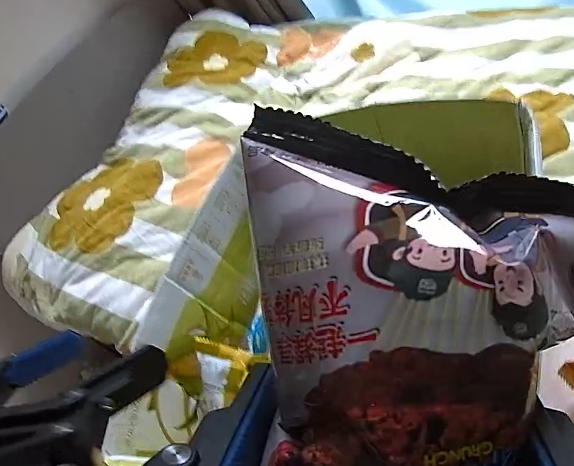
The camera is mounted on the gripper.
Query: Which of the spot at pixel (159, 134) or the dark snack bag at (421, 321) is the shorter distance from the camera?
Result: The dark snack bag at (421, 321).
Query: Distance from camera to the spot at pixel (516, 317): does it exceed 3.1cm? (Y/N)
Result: Y
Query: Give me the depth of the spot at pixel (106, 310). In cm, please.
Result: Around 78.0cm.
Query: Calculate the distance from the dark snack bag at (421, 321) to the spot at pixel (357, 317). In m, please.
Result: Estimated: 0.013m.
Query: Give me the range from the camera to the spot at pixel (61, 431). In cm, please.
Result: It's roughly 10.7cm from the lens.
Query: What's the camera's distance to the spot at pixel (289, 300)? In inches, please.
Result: I'd estimate 3.4in.
